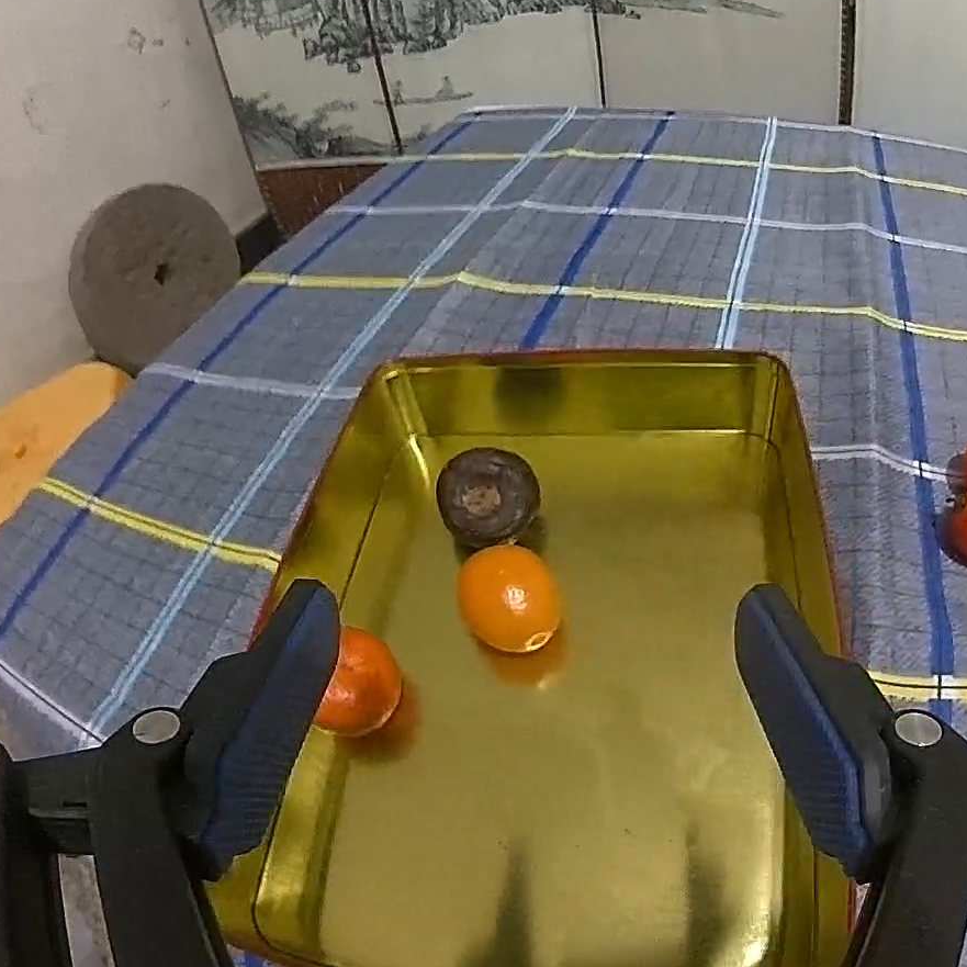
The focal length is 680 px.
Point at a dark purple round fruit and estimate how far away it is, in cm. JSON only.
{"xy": [485, 493], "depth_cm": 25.7}
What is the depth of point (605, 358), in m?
0.274
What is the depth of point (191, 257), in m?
1.464
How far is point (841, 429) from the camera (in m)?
0.286
